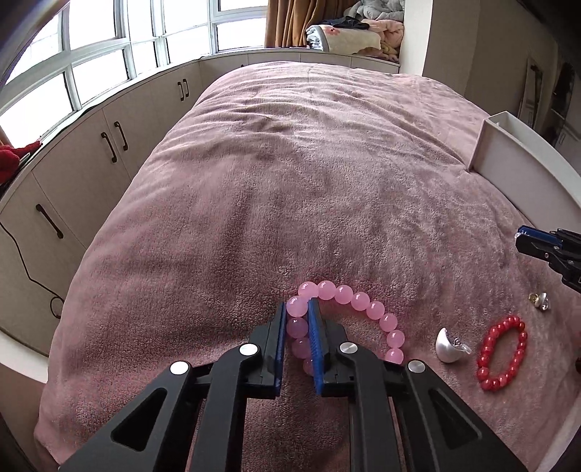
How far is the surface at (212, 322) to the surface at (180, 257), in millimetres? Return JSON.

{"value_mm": 52}

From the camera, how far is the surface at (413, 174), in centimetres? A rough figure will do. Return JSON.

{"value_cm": 21}

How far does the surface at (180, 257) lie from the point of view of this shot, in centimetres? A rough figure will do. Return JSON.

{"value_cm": 14}

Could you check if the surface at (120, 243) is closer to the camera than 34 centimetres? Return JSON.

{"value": true}

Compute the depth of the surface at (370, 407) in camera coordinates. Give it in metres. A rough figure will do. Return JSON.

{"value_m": 0.05}

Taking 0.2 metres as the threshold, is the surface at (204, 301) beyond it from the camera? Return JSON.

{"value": false}

